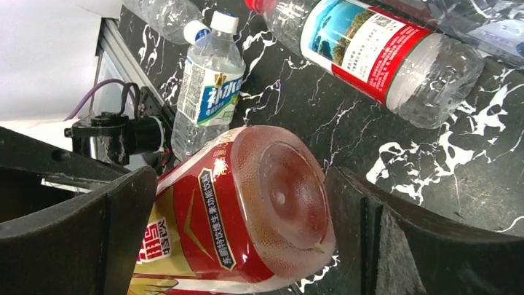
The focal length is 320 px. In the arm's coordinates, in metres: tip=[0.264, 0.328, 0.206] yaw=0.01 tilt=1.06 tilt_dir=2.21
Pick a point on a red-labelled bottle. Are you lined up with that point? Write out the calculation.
Red-labelled bottle: pixel (239, 236)
Going straight down, the gripper lands at: (398, 140)
Gap right in the image ~ 0.026 m (measured parallel to the ground, though from here the point appears left of the landing spot)
Gap up in the image ~ -0.017 m
Image right, in the arm's axes = (cos(yaw), sin(yaw)) = (cos(0.01), sin(0.01)) = (1.000, 0.010)
Image up, in the arm's axes = (-sin(yaw), cos(yaw)) = (-0.010, 1.000)
Move = gap right * image right + gap up * image up = 0.026 * (1.000, 0.010) + (-0.017) * (-0.010, 1.000) = (0.026, -0.017) m
Target = tip + move = (0.264, 0.328) + (0.026, -0.017) = (0.290, 0.311) m
Distance to move = sqrt(0.026**2 + (-0.017)**2) = 0.031 m
Lined up (within 0.02 m)? 0.031 >= 0.02, so no
